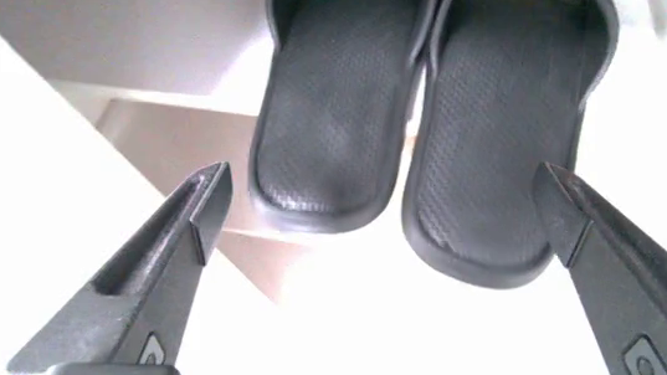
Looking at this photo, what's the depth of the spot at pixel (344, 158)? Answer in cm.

In camera coordinates, the spot at pixel (344, 158) has a depth of 20.8cm.

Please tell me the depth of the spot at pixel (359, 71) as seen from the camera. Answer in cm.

Seen from the camera, the spot at pixel (359, 71) lies at a depth of 22.2cm.

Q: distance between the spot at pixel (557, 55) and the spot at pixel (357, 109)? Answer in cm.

The real-world distance between the spot at pixel (557, 55) and the spot at pixel (357, 109) is approximately 11.1cm.

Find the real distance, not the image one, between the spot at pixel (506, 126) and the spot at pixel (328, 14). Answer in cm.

The direct distance between the spot at pixel (506, 126) and the spot at pixel (328, 14) works out to 11.8cm.

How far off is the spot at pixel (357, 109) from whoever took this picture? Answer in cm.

The spot at pixel (357, 109) sits 21.5cm from the camera.

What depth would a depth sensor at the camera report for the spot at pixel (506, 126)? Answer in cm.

The estimated depth of the spot at pixel (506, 126) from the camera is 20.2cm.

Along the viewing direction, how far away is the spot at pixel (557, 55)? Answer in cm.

The scene depth at the spot at pixel (557, 55) is 21.2cm.

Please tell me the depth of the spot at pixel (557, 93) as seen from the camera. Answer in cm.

From the lens, the spot at pixel (557, 93) is about 20.7cm away.

